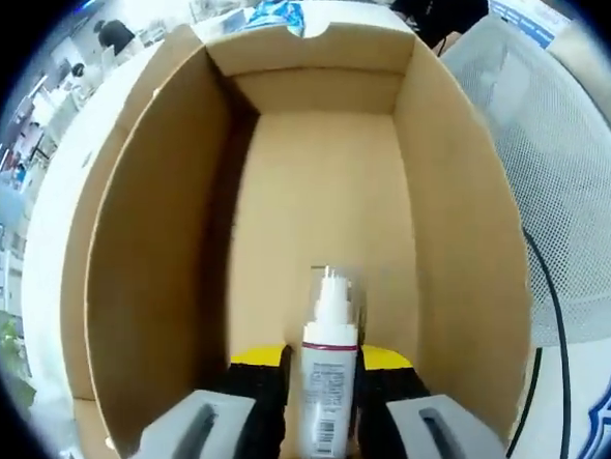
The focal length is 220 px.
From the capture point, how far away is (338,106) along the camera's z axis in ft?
0.56

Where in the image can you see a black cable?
[562,350]

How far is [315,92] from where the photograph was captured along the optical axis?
0.16 m

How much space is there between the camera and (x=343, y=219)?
14.3 cm

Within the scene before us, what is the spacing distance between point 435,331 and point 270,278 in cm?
10.4

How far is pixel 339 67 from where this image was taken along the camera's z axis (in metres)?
0.13

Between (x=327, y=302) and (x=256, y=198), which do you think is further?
(x=256, y=198)

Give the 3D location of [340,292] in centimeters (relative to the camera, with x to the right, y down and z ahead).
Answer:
(1.7, 3.1, 10.4)

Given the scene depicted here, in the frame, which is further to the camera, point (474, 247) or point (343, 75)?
point (343, 75)

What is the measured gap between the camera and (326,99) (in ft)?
0.54

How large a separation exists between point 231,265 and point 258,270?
0.02 meters

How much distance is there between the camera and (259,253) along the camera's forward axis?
13.9cm

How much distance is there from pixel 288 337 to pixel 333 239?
0.07 metres

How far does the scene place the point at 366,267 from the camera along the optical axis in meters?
0.13

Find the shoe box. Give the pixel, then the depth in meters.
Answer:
[314, 182], 0.153 meters

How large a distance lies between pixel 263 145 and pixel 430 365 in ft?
0.65

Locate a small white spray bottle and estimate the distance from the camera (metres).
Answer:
(326, 390), 0.078 metres

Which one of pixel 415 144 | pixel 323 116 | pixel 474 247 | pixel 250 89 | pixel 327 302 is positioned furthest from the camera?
pixel 323 116

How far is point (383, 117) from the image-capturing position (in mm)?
174

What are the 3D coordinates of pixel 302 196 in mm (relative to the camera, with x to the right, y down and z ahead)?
(-2, -23, 150)
